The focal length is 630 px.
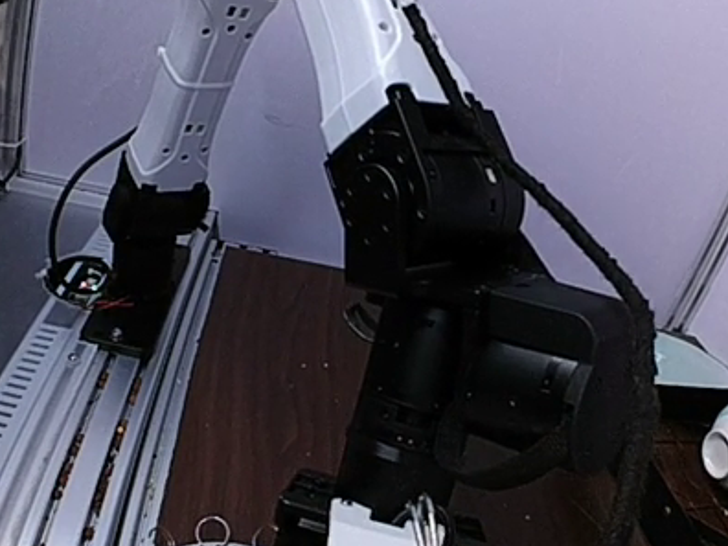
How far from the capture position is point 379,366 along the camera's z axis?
27.8 centimetres

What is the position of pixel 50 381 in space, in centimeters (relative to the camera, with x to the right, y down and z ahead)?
(-26.0, 8.8, 46.7)

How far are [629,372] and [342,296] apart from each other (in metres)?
0.502

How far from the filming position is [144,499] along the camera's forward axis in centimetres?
40.5

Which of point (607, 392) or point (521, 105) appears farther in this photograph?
point (521, 105)

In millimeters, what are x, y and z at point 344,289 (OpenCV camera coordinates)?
(-22, 19, 726)

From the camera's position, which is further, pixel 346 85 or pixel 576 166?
pixel 576 166

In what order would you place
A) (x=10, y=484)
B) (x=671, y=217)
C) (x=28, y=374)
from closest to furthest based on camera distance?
(x=10, y=484)
(x=28, y=374)
(x=671, y=217)

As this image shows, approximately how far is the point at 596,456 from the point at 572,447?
21mm

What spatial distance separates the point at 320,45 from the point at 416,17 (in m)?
0.048

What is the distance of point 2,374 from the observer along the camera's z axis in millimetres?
455

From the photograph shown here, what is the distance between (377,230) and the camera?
257mm

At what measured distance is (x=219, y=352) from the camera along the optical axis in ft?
1.862

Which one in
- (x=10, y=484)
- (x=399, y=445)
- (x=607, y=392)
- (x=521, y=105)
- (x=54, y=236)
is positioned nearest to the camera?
(x=607, y=392)

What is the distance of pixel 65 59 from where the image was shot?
68.4cm

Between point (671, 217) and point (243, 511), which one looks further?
point (671, 217)

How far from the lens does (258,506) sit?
426 mm

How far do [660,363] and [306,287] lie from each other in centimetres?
45.9

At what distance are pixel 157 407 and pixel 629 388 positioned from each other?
38.3 cm

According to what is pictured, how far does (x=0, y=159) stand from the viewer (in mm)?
712

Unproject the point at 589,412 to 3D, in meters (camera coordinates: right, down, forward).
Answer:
(0.081, 0.051, 0.211)

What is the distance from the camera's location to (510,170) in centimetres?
27.2

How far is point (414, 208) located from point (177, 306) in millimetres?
425
